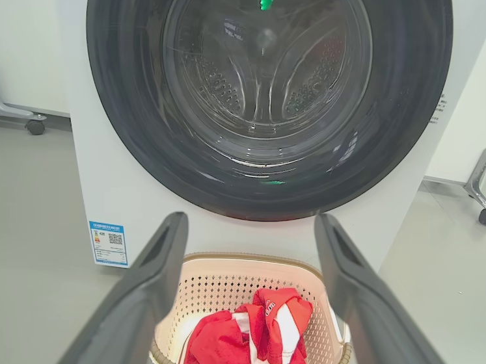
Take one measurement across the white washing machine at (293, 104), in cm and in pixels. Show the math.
Actual span ≈ 59.8 cm
Edges: (69, 104), (453, 104)
Span in pixels = 453 - 69 = 384 px
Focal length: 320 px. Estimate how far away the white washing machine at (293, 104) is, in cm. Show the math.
Depth = focal length * actual span / span in pixels = 320 * 59.8 / 384 = 49.8 cm
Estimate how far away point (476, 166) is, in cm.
118.9
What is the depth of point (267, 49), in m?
0.483
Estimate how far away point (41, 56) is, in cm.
108.4
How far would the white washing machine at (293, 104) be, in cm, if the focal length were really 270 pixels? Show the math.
Depth = focal length * actual span / span in pixels = 270 * 59.8 / 384 = 42.0 cm
